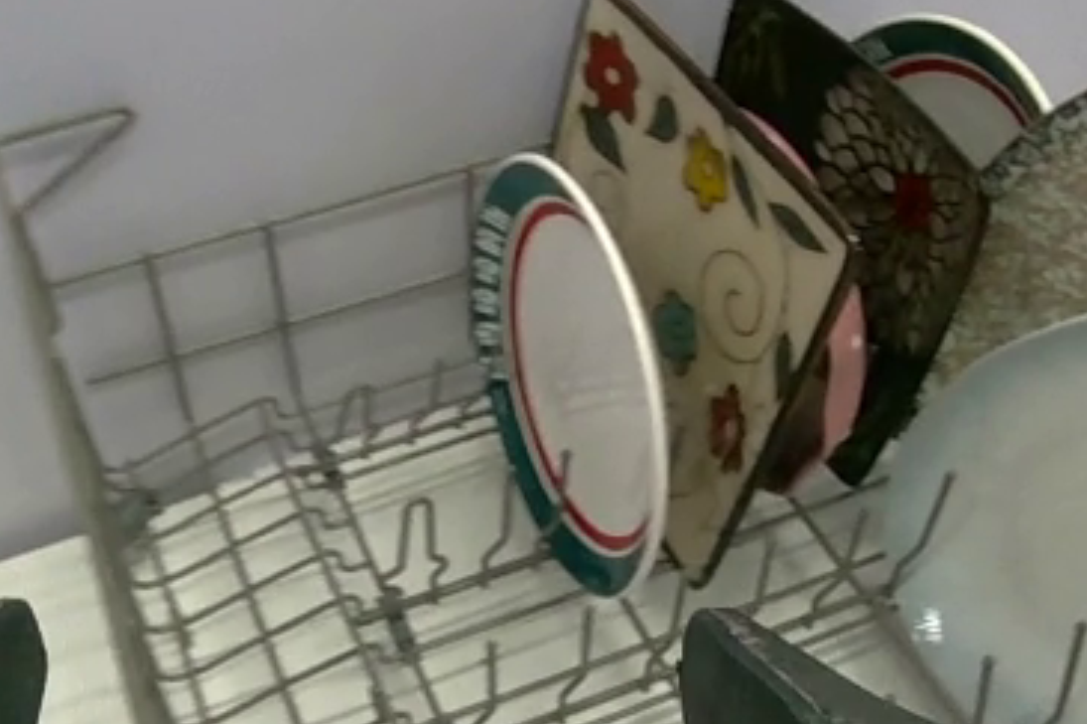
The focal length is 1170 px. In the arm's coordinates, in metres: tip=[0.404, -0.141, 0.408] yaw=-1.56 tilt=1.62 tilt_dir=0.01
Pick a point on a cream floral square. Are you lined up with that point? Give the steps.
Cream floral square: pixel (701, 251)
Going straight down, the gripper lands: below the picture
Error right in the picture: about 0.124 m
Error up in the picture: about 0.337 m
Picture right, in the arm's axes = (cos(yaw), sin(yaw)) = (cos(-1.56), sin(-1.56)) = (0.011, -1.000)
Picture up, in the arm's axes = (-sin(yaw), cos(yaw)) = (1.000, 0.011)
Move = error right * picture right + error up * picture up = 0.124 * (0.011, -1.000) + 0.337 * (1.000, 0.011) = (0.338, -0.120) m
New position = tip + move = (0.404, -0.141) + (0.338, -0.120) = (0.742, -0.261) m
Length of the move = sqrt(0.338^2 + (-0.120)^2) = 0.359 m
Lined up (within 0.02 m)? 0.359 >= 0.02, so no
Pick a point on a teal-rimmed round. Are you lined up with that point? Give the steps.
Teal-rimmed round: pixel (570, 367)
Going straight down, the gripper lands: below the picture
Error right in the picture: about 0.065 m
Error up in the picture: about 0.308 m
Picture right, in the arm's axes = (cos(yaw), sin(yaw)) = (cos(-1.56), sin(-1.56)) = (0.011, -1.000)
Picture up, in the arm's axes = (-sin(yaw), cos(yaw)) = (1.000, 0.011)
Move = error right * picture right + error up * picture up = 0.065 * (0.011, -1.000) + 0.308 * (1.000, 0.011) = (0.309, -0.062) m
New position = tip + move = (0.404, -0.141) + (0.309, -0.062) = (0.713, -0.203) m
Length of the move = sqrt(0.309^2 + (-0.062)^2) = 0.315 m
Lined up (within 0.02 m)? 0.315 >= 0.02, so no
